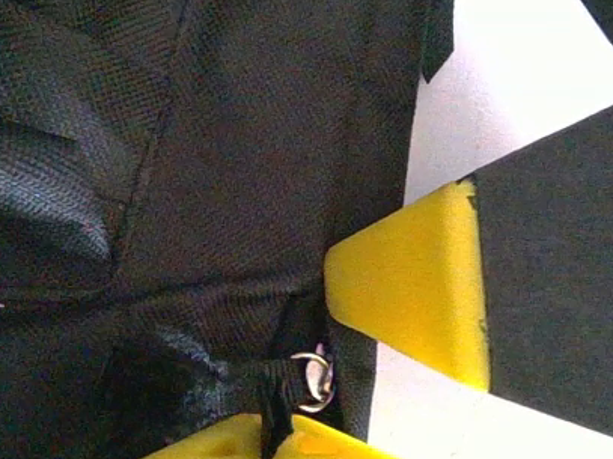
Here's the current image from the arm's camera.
The picture puts pixel (x=309, y=324) at a depth of 0.132 m.
The distance from the camera to pixel (x=416, y=452) is 0.189 m.
The 3D distance between pixel (x=104, y=313) and pixel (x=170, y=175) comes to 0.029 m.
The nearer to the camera, of pixel (x=496, y=401) and pixel (x=104, y=313), is pixel (x=104, y=313).
